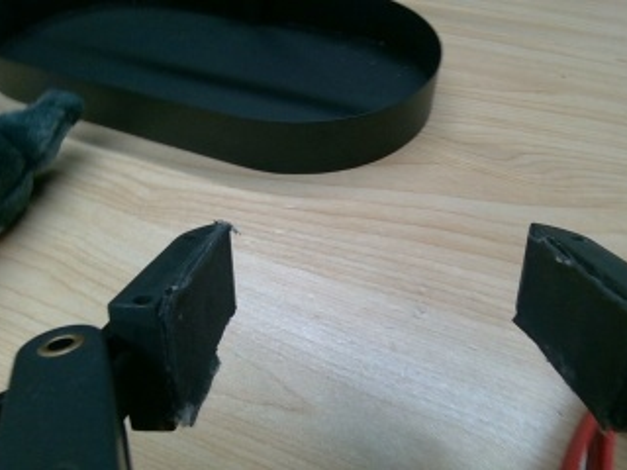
1. What's the range from the camera to pixel 404,267?
6.7 inches
2. What depth does the camera see pixel 140,245 at?
7.2 inches
3. Give me the depth of pixel 377,369.
5.6 inches
4. I'm trying to figure out if pixel 451,347 or pixel 594,234 is closer to the camera. Which?
Pixel 451,347
